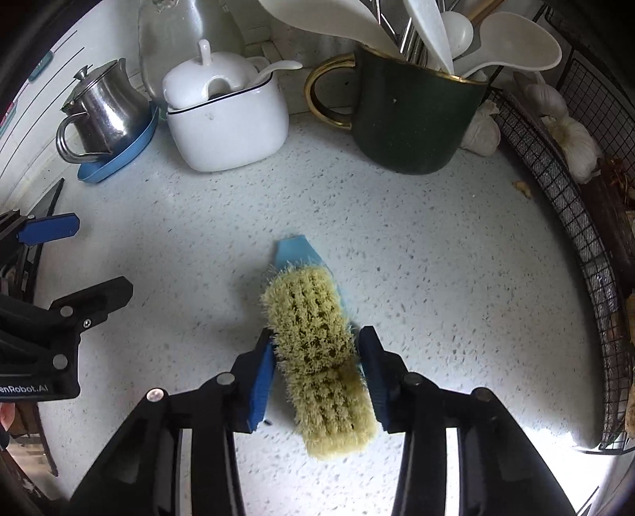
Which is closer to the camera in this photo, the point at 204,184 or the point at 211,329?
the point at 211,329

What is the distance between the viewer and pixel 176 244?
5.60 inches

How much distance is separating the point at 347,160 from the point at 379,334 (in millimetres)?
121

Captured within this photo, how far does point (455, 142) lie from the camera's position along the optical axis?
0.468 feet

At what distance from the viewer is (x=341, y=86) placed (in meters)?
0.153

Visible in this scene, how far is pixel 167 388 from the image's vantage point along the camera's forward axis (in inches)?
4.28

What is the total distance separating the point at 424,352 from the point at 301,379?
2.56 inches

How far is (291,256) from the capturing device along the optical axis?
0.132 m

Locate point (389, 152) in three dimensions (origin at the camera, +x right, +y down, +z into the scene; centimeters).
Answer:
(4.9, -8.3, 15.1)

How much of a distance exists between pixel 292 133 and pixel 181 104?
0.306 feet

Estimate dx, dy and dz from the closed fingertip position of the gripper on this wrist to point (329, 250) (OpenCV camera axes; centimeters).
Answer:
(0.5, -4.7, 0.7)

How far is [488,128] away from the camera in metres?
0.155

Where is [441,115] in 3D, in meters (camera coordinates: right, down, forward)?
(0.081, -0.102, 0.121)

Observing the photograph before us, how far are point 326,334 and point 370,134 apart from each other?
0.137 m

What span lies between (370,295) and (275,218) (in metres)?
0.073

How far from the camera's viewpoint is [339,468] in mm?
93

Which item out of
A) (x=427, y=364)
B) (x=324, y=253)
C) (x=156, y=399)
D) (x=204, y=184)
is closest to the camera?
(x=156, y=399)

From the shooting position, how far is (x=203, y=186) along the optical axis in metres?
0.159

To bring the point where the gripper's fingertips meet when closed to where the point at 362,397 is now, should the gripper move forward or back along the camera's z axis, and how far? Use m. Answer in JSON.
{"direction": "back", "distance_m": 0.034}

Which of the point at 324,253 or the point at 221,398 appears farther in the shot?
the point at 324,253

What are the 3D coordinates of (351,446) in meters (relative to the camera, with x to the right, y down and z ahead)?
(0.014, 0.078, 0.085)

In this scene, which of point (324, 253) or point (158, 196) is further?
point (158, 196)

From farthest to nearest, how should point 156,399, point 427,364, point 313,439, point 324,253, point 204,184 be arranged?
point 204,184
point 324,253
point 427,364
point 313,439
point 156,399

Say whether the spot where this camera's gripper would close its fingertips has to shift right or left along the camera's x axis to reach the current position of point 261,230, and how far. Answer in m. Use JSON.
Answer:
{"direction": "left", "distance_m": 0.036}

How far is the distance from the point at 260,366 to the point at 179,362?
65 millimetres

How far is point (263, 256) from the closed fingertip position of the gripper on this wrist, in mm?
56

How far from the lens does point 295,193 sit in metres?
0.152
